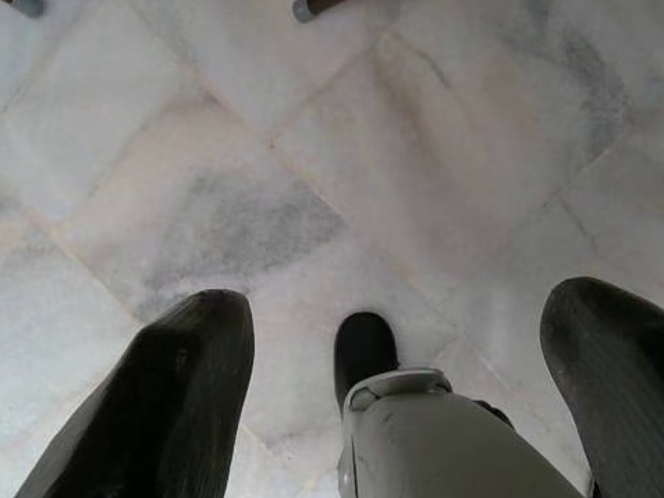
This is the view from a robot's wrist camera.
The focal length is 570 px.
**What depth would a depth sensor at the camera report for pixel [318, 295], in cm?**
approximately 65.7 cm

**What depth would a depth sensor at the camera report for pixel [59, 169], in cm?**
approximately 68.5 cm

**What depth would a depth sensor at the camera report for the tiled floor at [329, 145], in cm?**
approximately 66.9 cm

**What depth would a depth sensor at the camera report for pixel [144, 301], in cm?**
approximately 66.8 cm

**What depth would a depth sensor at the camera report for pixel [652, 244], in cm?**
approximately 64.4 cm

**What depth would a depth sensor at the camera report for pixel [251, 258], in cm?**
approximately 66.4 cm

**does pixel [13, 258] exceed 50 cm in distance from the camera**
yes

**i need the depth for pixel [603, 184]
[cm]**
approximately 65.2 cm

